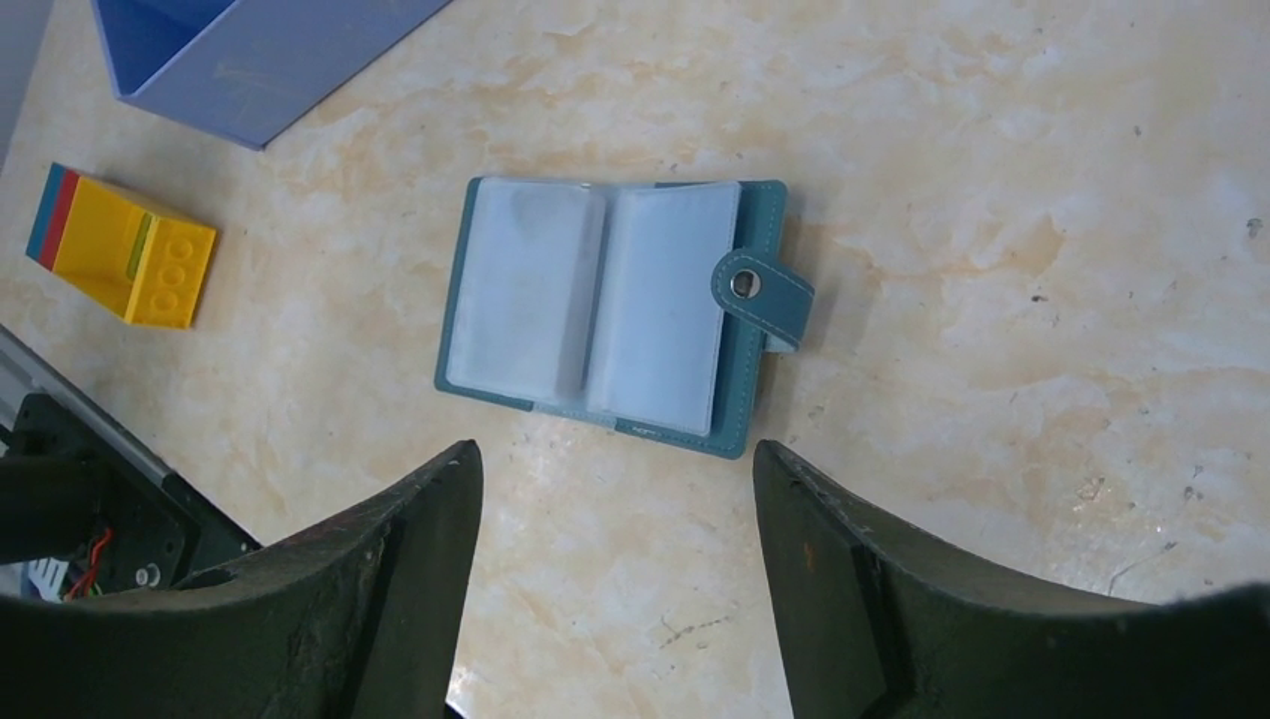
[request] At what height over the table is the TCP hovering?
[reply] The tips are 11.5 centimeters up.
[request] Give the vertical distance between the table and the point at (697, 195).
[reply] Its height is 2.0 centimeters.
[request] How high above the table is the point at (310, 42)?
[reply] It's 3.3 centimeters up.
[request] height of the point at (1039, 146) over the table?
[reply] It's 0.0 centimeters up.
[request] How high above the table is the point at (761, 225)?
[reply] Its height is 2.1 centimeters.
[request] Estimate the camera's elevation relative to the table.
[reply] The camera is at 25.1 centimeters.
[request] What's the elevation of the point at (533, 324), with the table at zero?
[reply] It's 1.6 centimeters up.
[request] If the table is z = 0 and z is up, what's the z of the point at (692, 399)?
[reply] It's 2.1 centimeters up.
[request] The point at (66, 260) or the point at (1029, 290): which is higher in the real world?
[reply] It's the point at (66, 260).
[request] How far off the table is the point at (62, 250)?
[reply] It's 3.2 centimeters up.
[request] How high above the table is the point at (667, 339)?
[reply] Its height is 1.8 centimeters.
